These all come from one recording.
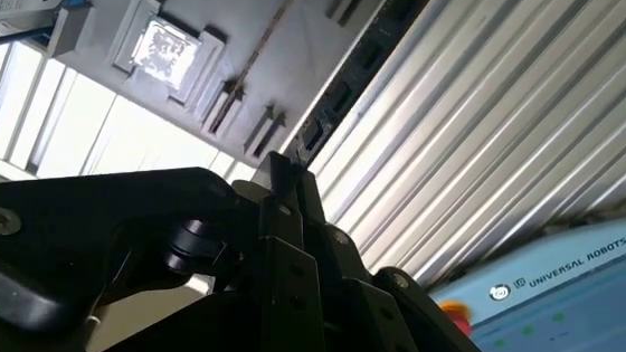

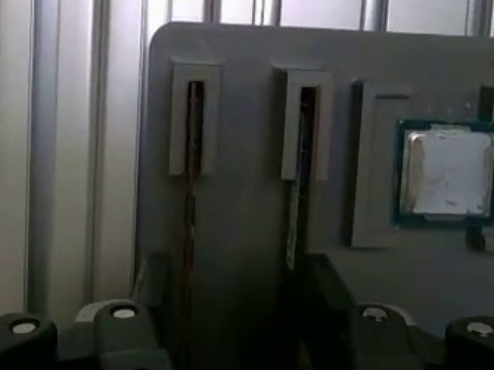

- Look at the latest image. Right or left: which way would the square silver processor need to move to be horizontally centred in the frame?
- left
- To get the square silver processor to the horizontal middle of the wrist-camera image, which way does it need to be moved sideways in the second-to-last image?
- right
